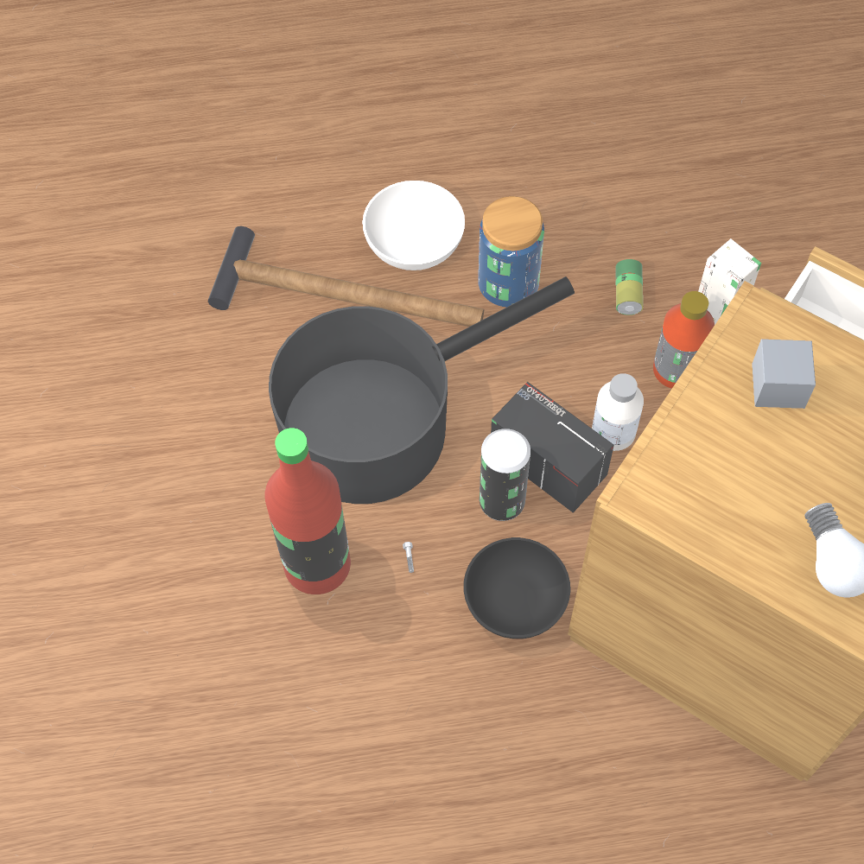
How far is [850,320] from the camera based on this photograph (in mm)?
1649

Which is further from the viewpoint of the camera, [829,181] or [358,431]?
[829,181]

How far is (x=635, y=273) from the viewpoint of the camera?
176.4 centimetres

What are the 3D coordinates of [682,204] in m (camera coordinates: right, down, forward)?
(0.322, -0.293, 1.850)

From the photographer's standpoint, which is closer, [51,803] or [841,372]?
[841,372]

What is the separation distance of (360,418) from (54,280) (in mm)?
438

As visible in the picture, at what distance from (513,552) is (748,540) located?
405mm

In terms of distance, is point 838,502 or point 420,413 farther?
point 420,413

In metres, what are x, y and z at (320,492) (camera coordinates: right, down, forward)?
(-0.111, 0.060, 1.429)

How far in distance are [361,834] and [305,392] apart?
1.725 feet

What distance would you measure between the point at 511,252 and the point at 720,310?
9.82 inches

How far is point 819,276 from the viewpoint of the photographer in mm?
1619

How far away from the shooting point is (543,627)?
5.141 ft

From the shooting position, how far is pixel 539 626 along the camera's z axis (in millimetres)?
1574

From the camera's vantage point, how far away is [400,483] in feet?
5.36

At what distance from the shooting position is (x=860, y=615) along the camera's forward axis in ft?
4.00

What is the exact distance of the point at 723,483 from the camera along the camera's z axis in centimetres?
127.9
